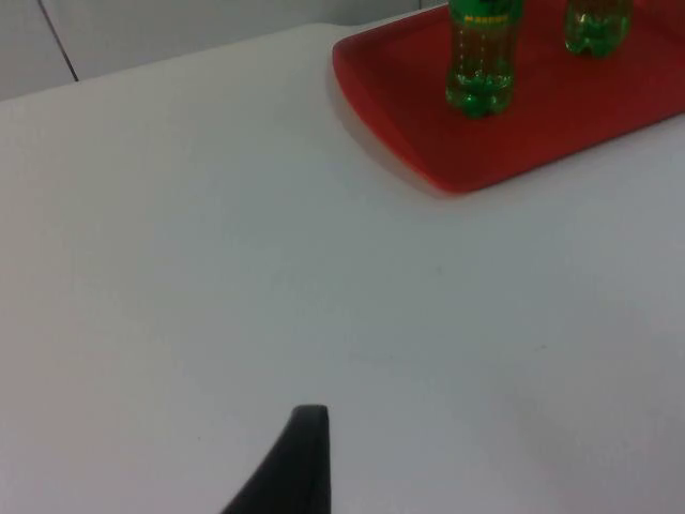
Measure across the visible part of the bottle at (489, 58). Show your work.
Actual span ≈ 5.4 cm
Edges: (452, 57), (514, 59)
Span in pixels = √((514 − 452)² + (59 − 57)²) = 62 px
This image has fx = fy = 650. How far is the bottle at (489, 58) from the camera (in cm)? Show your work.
Depth = focal length × actual span / span in pixels = 650 × 5.4 / 62 = 56.6 cm
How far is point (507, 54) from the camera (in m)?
0.574
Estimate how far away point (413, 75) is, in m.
0.666
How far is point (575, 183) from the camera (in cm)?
55.4
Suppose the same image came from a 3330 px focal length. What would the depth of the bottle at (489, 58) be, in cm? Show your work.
Depth = focal length × actual span / span in pixels = 3330 × 5.4 / 62 = 290.0 cm
